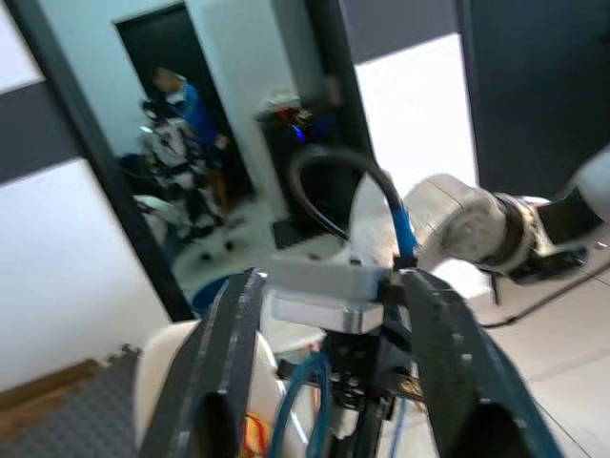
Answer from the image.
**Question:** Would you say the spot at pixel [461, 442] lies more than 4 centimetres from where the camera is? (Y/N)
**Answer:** Y

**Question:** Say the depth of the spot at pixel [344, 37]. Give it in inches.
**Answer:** Roughly 40.8 inches.

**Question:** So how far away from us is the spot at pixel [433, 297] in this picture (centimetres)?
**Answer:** 8.9 centimetres, roughly.

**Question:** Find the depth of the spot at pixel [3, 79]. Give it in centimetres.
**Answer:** I'd estimate 91.6 centimetres.

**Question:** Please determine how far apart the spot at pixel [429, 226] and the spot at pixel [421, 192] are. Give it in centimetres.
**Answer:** About 3.5 centimetres, straight-line.

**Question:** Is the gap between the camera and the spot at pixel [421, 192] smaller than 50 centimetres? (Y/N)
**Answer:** Y

